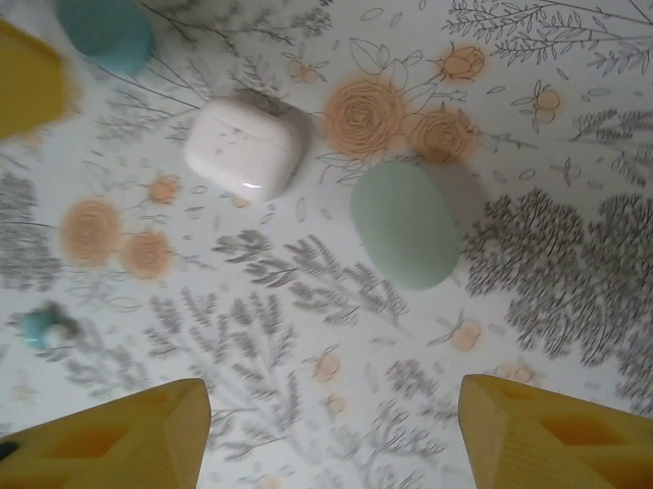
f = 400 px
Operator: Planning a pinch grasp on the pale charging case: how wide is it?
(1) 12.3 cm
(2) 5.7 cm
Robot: (2) 5.7 cm
